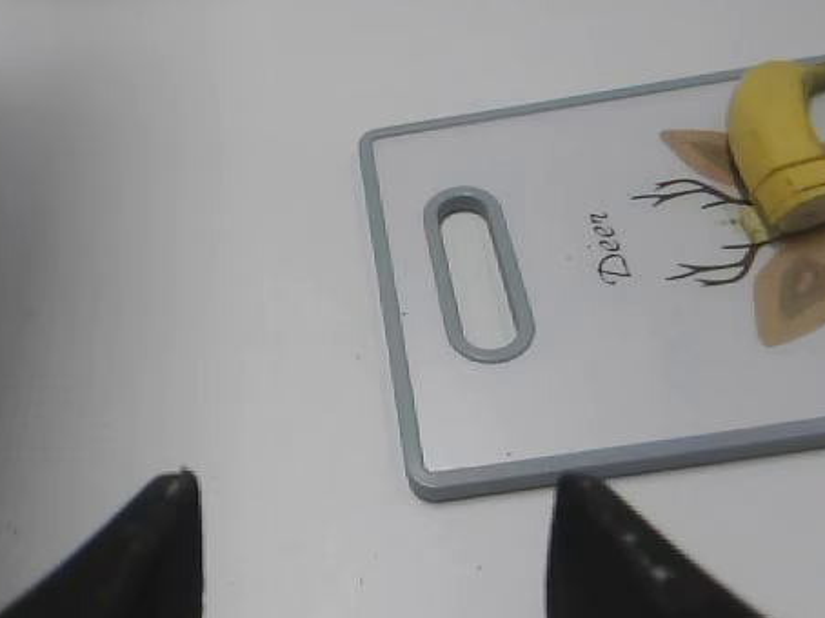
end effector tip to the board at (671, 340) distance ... 301 mm
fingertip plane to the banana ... 297 mm
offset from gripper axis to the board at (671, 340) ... 133 mm right, then 79 mm down
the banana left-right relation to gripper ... Right
